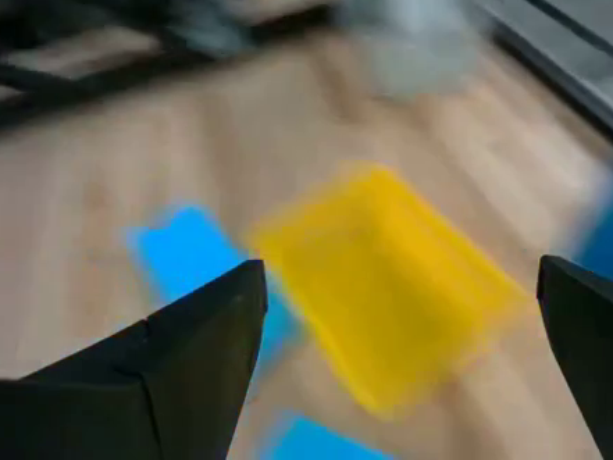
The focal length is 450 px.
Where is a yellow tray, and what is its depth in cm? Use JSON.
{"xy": [385, 280], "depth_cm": 34.7}
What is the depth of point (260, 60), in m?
0.577
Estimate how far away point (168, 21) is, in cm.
53.6
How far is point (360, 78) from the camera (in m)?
0.522
